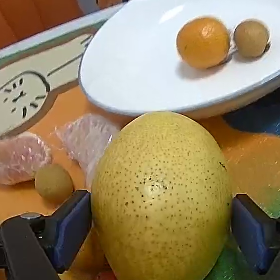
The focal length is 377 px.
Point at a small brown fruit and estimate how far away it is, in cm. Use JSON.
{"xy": [251, 38], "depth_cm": 25.3}
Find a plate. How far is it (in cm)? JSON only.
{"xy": [133, 58], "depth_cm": 31.4}
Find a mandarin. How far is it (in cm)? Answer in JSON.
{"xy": [203, 42], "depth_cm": 25.7}
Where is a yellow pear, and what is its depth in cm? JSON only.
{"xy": [160, 205], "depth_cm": 11.8}
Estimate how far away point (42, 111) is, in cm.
35.1
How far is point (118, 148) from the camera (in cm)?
13.5
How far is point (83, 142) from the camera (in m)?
0.260
